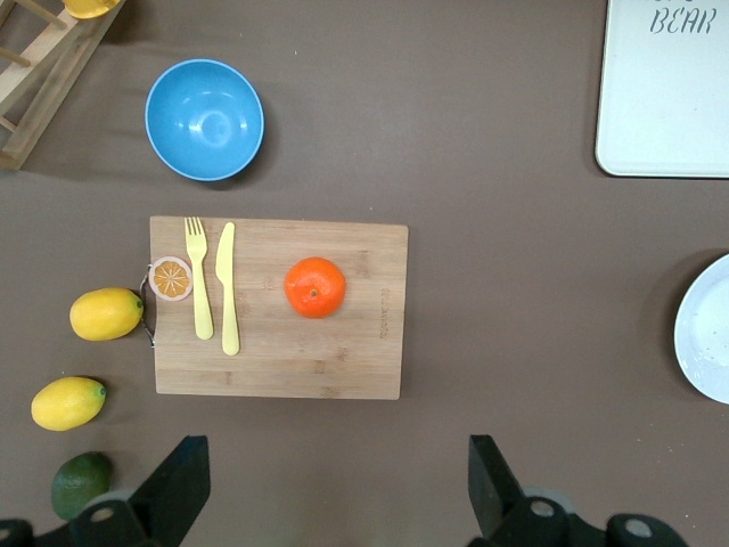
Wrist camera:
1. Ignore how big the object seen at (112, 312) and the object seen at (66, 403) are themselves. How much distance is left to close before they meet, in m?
0.062 m
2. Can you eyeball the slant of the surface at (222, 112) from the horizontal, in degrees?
9°
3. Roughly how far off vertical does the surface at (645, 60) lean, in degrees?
89°
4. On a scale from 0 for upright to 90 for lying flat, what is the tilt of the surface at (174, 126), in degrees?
46°
